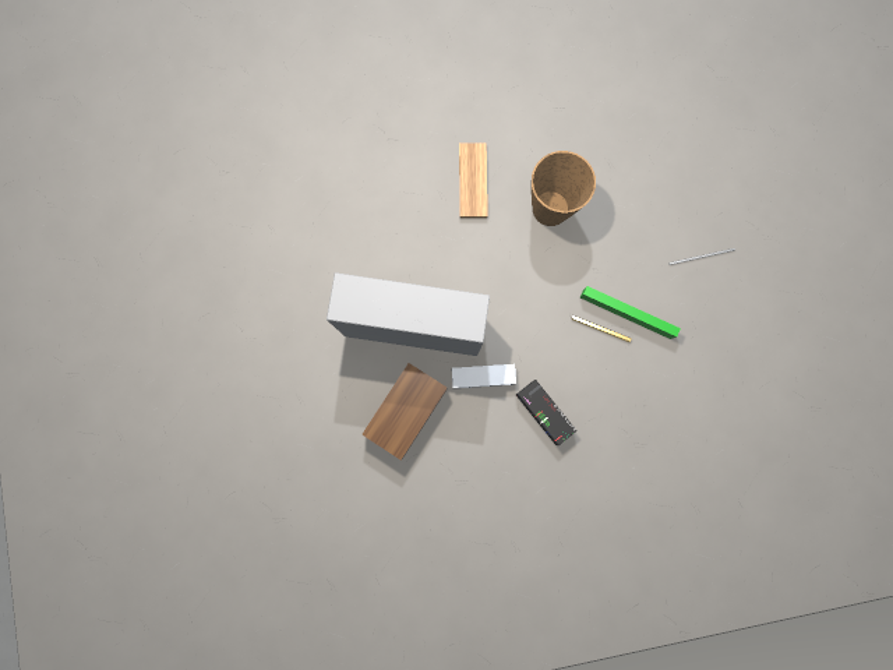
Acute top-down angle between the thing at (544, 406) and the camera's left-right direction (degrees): 52 deg
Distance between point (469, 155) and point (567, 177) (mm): 117 mm
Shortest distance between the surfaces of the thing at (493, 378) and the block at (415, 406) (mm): 6 mm
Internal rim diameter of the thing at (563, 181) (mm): 63 mm
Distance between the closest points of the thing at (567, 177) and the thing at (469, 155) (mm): 50 mm
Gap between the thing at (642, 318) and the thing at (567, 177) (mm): 77 mm
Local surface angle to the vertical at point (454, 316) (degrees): 90 deg
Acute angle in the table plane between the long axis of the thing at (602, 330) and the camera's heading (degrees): 69 deg
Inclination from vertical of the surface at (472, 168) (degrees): 90 deg
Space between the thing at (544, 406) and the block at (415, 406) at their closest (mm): 76 mm
